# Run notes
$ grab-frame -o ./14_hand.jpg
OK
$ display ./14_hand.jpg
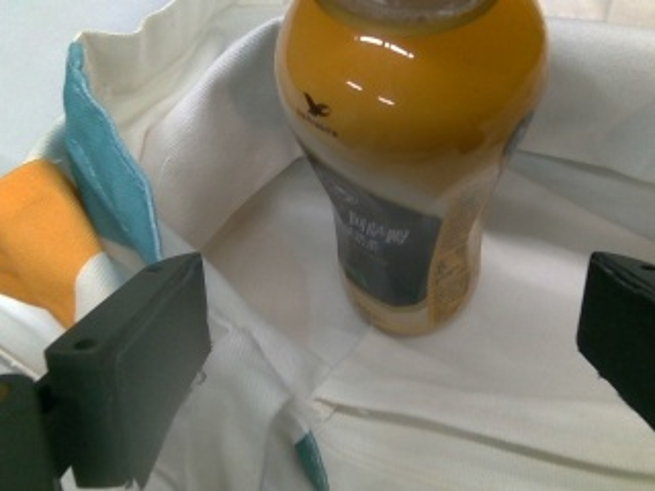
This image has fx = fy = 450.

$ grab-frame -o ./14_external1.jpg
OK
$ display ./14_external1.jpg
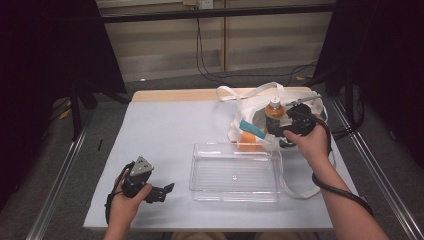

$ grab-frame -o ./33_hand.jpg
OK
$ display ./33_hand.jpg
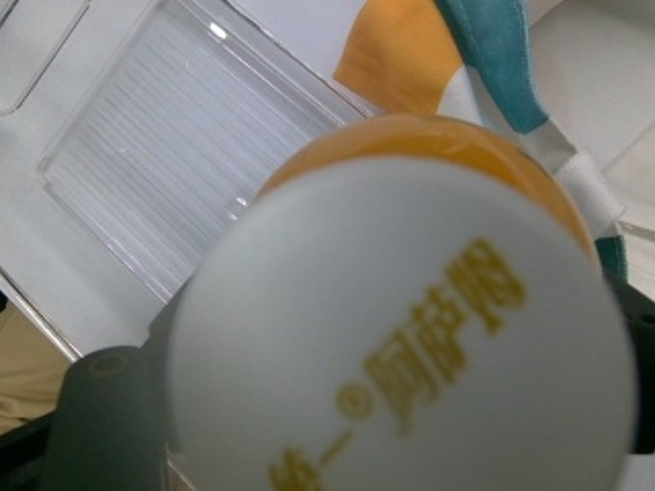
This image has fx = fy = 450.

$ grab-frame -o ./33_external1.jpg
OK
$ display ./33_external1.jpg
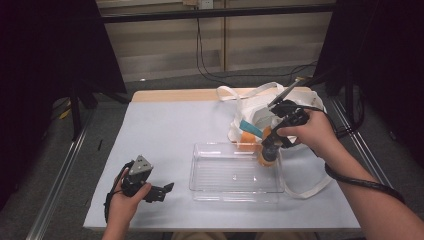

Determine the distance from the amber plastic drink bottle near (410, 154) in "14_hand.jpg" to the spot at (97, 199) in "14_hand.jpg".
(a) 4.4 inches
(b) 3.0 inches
a

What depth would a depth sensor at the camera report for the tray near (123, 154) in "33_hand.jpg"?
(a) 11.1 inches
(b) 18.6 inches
a

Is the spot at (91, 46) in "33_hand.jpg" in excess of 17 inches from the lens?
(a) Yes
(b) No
b

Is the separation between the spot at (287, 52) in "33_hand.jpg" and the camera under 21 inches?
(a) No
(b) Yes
b

